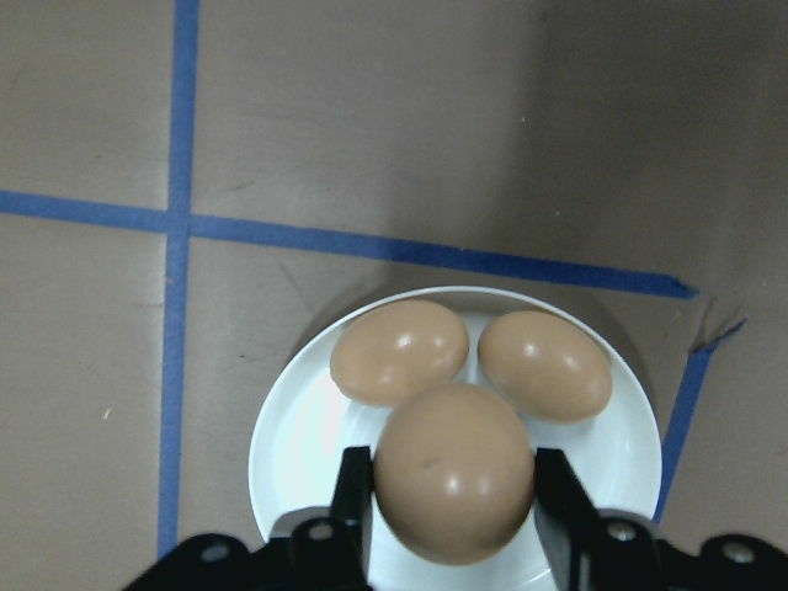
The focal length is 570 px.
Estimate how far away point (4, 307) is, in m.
0.255
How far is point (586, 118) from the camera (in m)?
0.230
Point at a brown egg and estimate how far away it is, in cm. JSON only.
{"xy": [454, 470], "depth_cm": 12.4}
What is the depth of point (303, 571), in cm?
9.8
